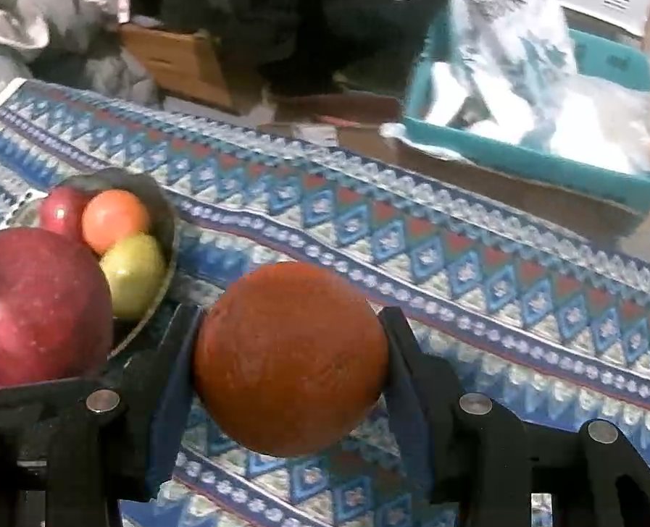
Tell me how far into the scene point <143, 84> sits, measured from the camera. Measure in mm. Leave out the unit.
973
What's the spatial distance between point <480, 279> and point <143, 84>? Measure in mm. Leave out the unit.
951
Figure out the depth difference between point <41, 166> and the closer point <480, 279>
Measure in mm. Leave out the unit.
127
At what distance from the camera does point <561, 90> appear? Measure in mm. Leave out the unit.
453
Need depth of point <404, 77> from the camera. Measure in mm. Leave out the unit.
814
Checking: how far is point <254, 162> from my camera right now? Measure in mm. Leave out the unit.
448
